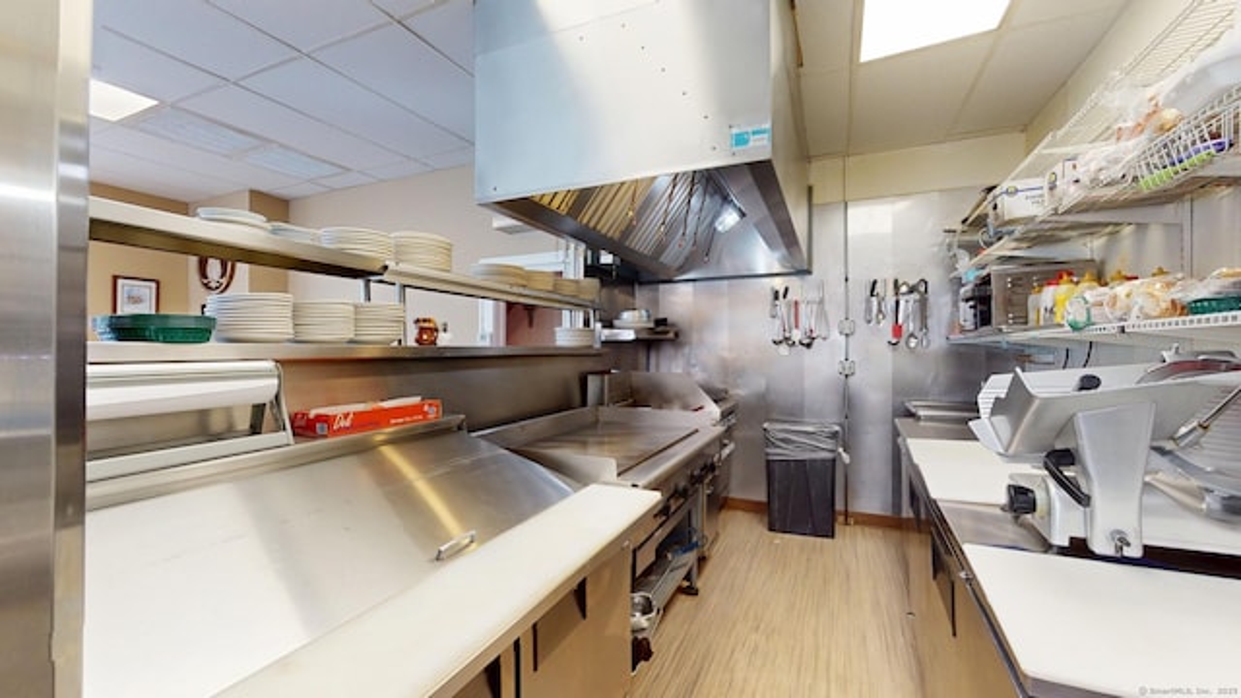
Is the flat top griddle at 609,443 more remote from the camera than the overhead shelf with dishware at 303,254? yep
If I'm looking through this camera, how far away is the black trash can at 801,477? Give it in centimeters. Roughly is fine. 344 cm
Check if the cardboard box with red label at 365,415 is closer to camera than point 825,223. yep
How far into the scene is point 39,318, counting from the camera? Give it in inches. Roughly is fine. 25 in
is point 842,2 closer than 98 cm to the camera nope
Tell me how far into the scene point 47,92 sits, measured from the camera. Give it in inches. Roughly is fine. 26 in
